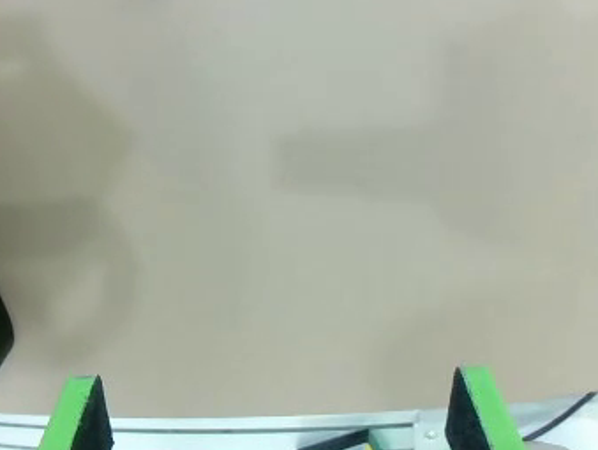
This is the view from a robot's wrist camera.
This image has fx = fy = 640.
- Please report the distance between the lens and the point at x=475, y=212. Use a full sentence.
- From where the picture was taken, the point at x=475, y=212 is about 0.303 meters away.
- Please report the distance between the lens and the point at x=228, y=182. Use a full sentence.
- From where the picture was taken, the point at x=228, y=182 is about 0.310 meters away.
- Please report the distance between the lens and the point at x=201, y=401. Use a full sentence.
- From where the picture was taken, the point at x=201, y=401 is about 0.367 meters away.
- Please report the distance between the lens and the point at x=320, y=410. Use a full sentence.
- From where the picture was taken, the point at x=320, y=410 is about 0.359 meters away.
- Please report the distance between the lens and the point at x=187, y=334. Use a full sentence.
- From where the picture was taken, the point at x=187, y=334 is about 0.348 meters away.
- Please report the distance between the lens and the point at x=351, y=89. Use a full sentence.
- From where the picture was taken, the point at x=351, y=89 is about 0.286 meters away.
